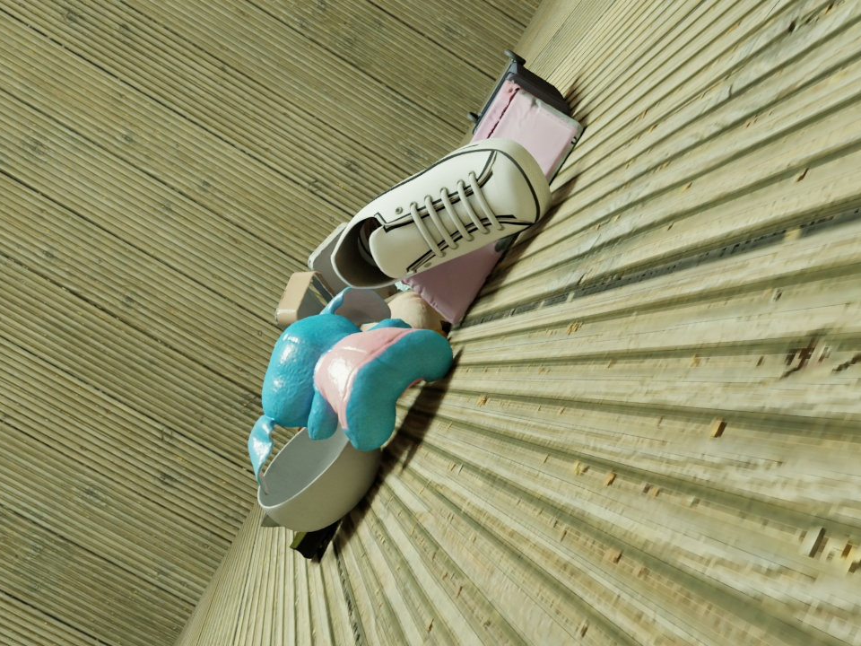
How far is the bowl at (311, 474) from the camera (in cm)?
81.6
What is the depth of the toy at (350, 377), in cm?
76.7
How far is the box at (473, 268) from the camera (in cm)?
84.0
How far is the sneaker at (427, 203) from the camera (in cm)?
74.9
